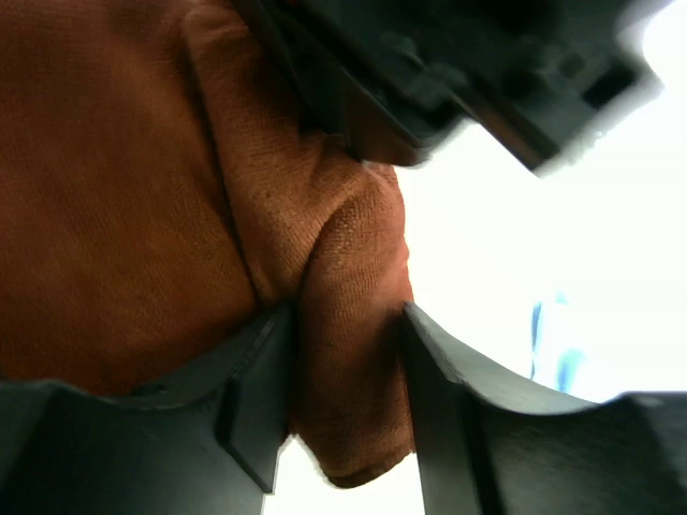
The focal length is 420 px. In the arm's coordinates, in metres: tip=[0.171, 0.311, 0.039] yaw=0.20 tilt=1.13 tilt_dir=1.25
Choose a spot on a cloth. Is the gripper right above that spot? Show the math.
Cloth: pixel (173, 208)
Spot straight below the gripper: (348, 314)
Offset right in the image ≈ -0.059 m
Offset up in the image ≈ 0.031 m
Image right, in the arm's axes = (cos(yaw), sin(yaw)) = (cos(0.20), sin(0.20)) = (0.980, 0.199)
Image up, in the arm's axes = (-sin(yaw), cos(yaw)) = (-0.199, 0.980)
Move = offset right × image right + offset up × image up = -0.059 × (0.980, 0.199) + 0.031 × (-0.199, 0.980) = (-0.064, 0.019) m
Target = tip + move = (0.171, 0.311) + (-0.064, 0.019) = (0.107, 0.330) m
Length of the move = √((-0.064)² + 0.019²) = 0.067 m
Lined up (within 0.02 m)? 0.067 ≥ 0.02, so no
